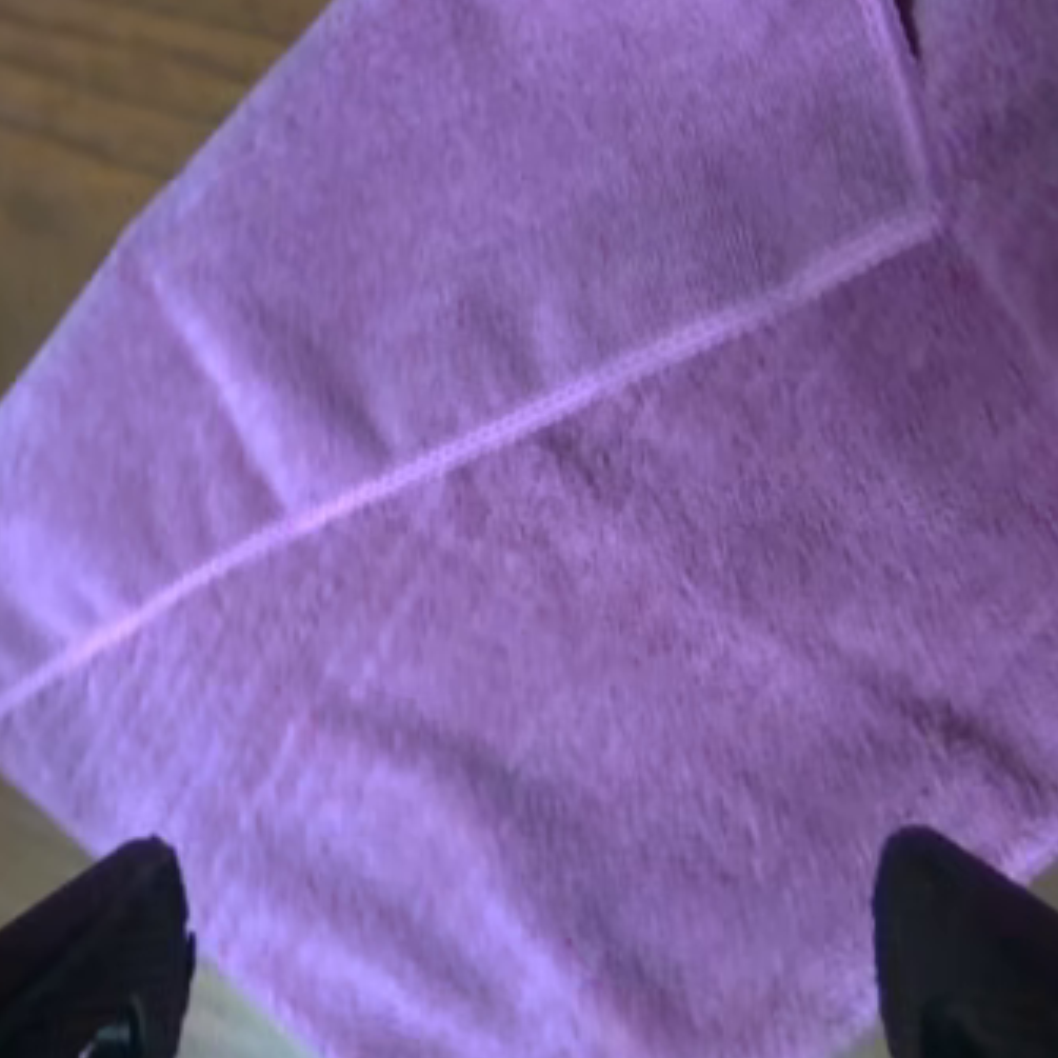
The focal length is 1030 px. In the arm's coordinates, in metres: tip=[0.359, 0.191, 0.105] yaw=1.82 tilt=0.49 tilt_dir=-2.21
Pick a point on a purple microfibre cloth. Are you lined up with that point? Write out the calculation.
Purple microfibre cloth: pixel (617, 516)
Spot straight below the gripper: (699, 692)
Error right in the picture ≈ -0.017 m
Error up in the picture ≈ 0.034 m
Picture right, in the arm's axes = (cos(yaw), sin(yaw)) = (cos(1.82), sin(1.82)) = (-0.247, 0.969)
Picture up, in the arm's axes = (-sin(yaw), cos(yaw)) = (-0.969, -0.247)
Move = error right × picture right + error up × picture up = -0.017 × (-0.247, 0.969) + 0.034 × (-0.969, -0.247) = (-0.029, -0.025) m
New position = tip + move = (0.359, 0.191) + (-0.029, -0.025) = (0.330, 0.166) m
Length of the move = √((-0.029)² + (-0.025)²) = 0.038 m
Lined up (within 0.02 m)? 0.038 ≥ 0.02, so no
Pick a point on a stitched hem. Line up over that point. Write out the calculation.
Stitched hem: pixel (560, 402)
Spot straight below the gripper: (699, 692)
Error right in the picture ≈ -0.029 m
Error up in the picture ≈ 0.058 m
Picture right, in the arm's axes = (cos(yaw), sin(yaw)) = (cos(1.82), sin(1.82)) = (-0.247, 0.969)
Picture up, in the arm's axes = (-sin(yaw), cos(yaw)) = (-0.969, -0.247)
Move = error right × picture right + error up × picture up = -0.029 × (-0.247, 0.969) + 0.058 × (-0.969, -0.247) = (-0.049, -0.042) m
New position = tip + move = (0.359, 0.191) + (-0.049, -0.042) = (0.310, 0.149) m
Length of the move = √((-0.049)² + (-0.042)²) = 0.065 m
Already lined up (within 0.02 m)? 0.065 ≥ 0.02, so no
